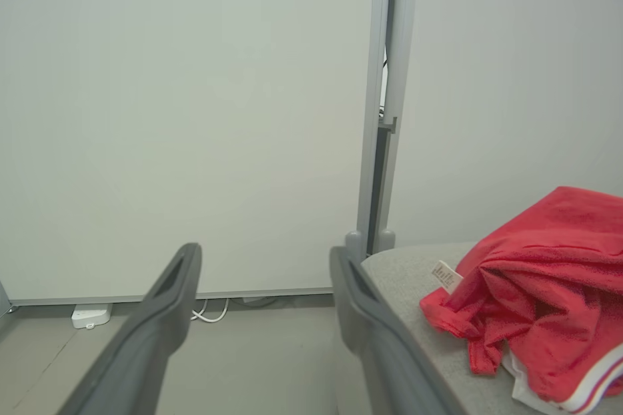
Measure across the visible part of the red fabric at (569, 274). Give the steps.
Physical size ≈ 13.2 cm
Edge pixels: (525, 211), (618, 344)
Size in pixels = √((618 − 525)² + (344 − 211)²) = 162 px
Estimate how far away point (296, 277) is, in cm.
84.1
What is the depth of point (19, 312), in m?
0.952
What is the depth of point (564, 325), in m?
0.213
